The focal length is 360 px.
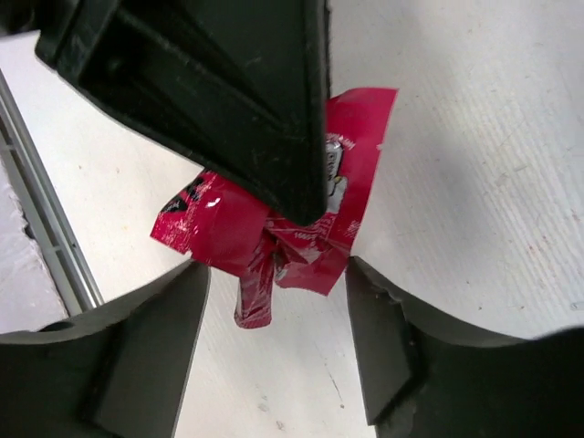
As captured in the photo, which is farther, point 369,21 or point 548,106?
point 369,21

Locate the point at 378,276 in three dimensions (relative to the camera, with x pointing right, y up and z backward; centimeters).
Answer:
(2.8, -1.7, -11.8)

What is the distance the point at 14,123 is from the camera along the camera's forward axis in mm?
290

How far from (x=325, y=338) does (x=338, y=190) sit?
0.386 ft

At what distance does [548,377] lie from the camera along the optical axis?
3.9 centimetres

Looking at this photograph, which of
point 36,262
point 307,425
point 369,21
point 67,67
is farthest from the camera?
point 36,262

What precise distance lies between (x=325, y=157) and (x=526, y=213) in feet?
0.373

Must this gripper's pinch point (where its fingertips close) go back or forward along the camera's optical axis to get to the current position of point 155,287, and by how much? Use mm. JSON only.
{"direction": "back", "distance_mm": 46}

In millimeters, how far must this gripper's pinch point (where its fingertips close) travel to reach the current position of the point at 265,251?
26

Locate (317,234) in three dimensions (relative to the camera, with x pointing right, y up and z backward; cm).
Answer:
(0.8, -0.3, -12.2)

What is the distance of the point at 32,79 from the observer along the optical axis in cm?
26.8

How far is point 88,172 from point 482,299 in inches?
10.55

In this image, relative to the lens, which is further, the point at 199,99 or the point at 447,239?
the point at 447,239

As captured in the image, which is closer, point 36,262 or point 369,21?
point 369,21

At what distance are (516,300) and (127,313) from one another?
166mm

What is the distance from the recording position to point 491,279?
16.9 cm

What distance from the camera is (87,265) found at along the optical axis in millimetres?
284

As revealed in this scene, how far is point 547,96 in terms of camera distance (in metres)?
0.149

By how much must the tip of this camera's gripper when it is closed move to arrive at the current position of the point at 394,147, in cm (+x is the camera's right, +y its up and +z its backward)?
(5.7, 5.5, -2.7)

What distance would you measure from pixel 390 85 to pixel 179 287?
0.444 ft

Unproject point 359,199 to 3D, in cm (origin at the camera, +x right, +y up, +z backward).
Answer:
(2.2, 0.8, -11.9)

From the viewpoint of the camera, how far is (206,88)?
0.090 metres

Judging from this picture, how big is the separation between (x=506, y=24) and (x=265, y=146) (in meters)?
0.130

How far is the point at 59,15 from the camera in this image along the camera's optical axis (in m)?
0.073

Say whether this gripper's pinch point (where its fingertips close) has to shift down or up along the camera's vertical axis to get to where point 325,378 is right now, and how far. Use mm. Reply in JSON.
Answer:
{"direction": "down", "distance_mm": 75}

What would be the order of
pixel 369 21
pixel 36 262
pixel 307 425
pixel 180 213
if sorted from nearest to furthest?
pixel 180 213
pixel 369 21
pixel 307 425
pixel 36 262

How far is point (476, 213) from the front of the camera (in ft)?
0.548
